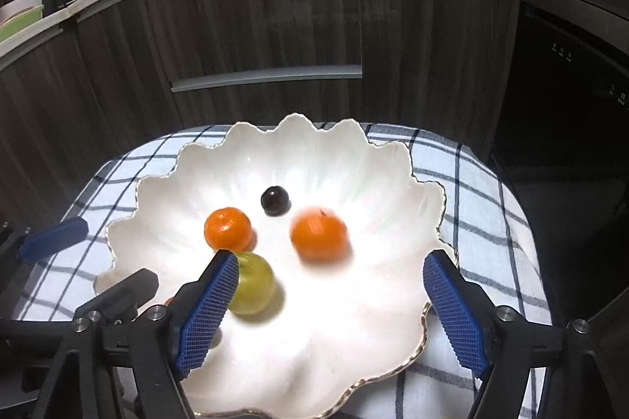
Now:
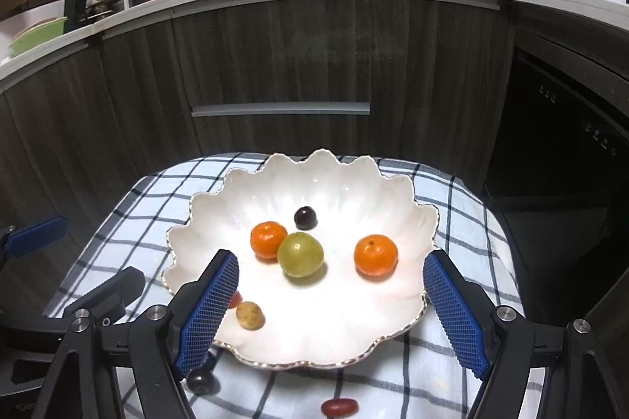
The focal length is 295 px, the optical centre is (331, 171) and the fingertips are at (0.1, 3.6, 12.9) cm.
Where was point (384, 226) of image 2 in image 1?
[373, 208]
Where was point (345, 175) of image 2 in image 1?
[325, 144]
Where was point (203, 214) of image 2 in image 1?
[152, 201]
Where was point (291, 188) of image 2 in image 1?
[258, 164]
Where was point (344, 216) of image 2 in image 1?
[323, 197]
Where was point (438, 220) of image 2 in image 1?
[444, 203]
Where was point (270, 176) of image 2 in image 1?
[233, 150]
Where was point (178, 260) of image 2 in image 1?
[117, 258]
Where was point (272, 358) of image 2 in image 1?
[218, 403]
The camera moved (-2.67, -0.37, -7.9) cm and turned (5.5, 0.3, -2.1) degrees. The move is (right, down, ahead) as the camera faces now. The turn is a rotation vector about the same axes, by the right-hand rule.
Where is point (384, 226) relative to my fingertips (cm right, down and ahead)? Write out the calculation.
Same point in image 1: (373, 208)
Lens distortion: small
With the camera's turn undone = (373, 208) rotated by (-5.5, -0.3, 2.1) degrees = (370, 239)
Parallax in x = 370 - 384 = -14 px
Pixels from centre = 370 - 331 = 39 px
Depth = (focal length * move right - pixels from centre * move ahead) / parallax = (295 * (-2.67) - 39 * (-7.9)) / (-14) = (-787.65 - (-308.1)) / (-14) = -479.55 / (-14) = 34.3 cm
Right of the camera ≈ 6.3 cm
Down from the camera ≈ 6.5 cm
From the fingertips = (right, down, depth) - fingertips = (6.3, 6.5, 34.3) - (0.1, 3.6, 12.9) = (6.2, 2.9, 21.4) cm
Between the fingers? no
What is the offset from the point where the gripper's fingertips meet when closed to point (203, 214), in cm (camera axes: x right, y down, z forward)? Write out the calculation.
Same point in image 1: (152, 201)
Lens distortion: too large to triangulate
Depth by eye ≈ 32.6 cm
Right of the camera ≈ -15.3 cm
Down from the camera ≈ 5.1 cm
From the fingertips = (right, down, depth) - fingertips = (-15.3, 5.1, 32.6) - (0.1, 3.6, 12.9) = (-15.4, 1.5, 19.7) cm
Between the fingers? no
